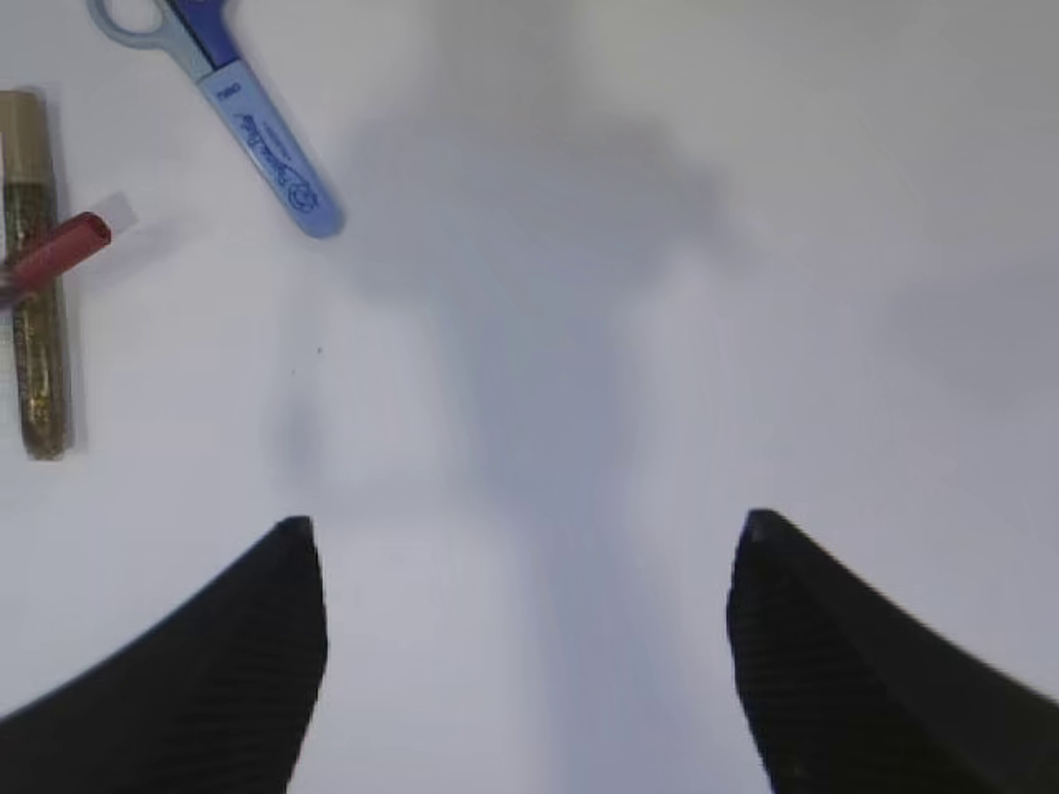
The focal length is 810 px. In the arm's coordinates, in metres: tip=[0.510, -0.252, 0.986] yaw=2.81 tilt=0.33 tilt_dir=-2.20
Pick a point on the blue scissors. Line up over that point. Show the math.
Blue scissors: at (249, 116)
Going straight down, the gripper lands at: (464, 373)
Gap right in the picture ~ -0.077 m
Gap up in the picture ~ 0.094 m
Picture right, in the arm's axes = (cos(yaw), sin(yaw)) = (cos(2.81), sin(2.81)) = (-0.946, 0.326)
Picture up, in the arm's axes = (-sin(yaw), cos(yaw)) = (-0.326, -0.946)
Move = gap right * picture right + gap up * picture up = -0.077 * (-0.946, 0.326) + 0.094 * (-0.326, -0.946) = (0.042, -0.114) m
Goal = tip + move = (0.510, -0.252) + (0.042, -0.114) = (0.552, -0.366) m
Length of the move = sqrt(0.042**2 + (-0.114)**2) = 0.121 m
Lined up before moving (within 0.02 m)? 0.121 >= 0.02, so no
